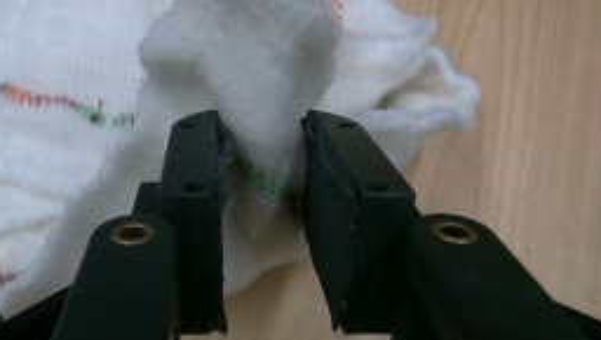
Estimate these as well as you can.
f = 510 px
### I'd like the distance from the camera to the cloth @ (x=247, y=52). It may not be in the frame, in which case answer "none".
4.0 inches.

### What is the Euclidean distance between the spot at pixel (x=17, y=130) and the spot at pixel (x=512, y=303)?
5.3 inches.

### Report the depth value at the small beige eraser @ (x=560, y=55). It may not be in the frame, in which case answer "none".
none

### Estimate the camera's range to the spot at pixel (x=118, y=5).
6.0 inches.

